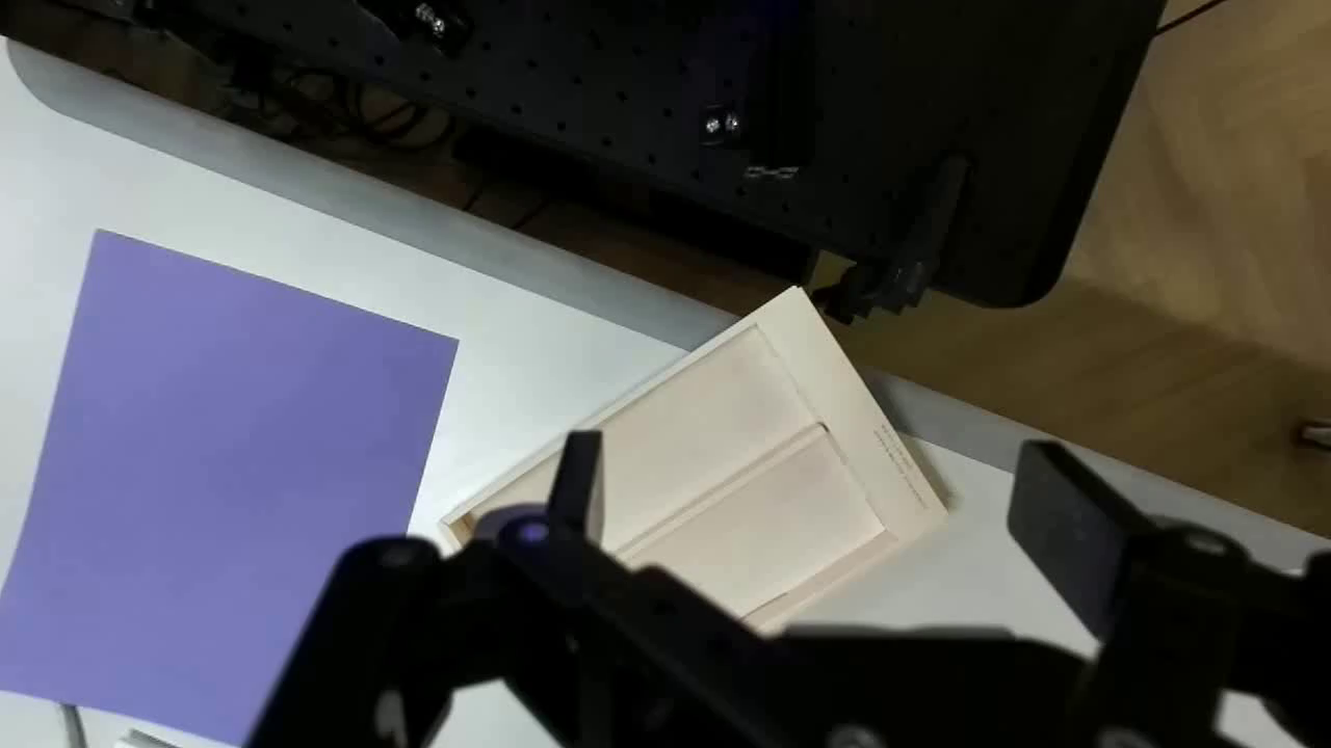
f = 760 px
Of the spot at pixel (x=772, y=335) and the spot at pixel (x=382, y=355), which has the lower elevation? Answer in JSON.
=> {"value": "spot at pixel (x=382, y=355)"}
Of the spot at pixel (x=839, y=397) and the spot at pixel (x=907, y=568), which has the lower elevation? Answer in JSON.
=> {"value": "spot at pixel (x=907, y=568)"}
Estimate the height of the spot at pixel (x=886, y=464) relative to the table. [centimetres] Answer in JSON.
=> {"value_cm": 3.0}
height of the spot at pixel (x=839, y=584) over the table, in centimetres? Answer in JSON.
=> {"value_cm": 1.8}
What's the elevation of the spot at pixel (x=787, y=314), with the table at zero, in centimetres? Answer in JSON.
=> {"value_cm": 2.7}
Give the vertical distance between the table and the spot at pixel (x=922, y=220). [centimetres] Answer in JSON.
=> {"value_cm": 1.8}
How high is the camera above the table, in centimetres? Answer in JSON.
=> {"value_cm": 52.2}
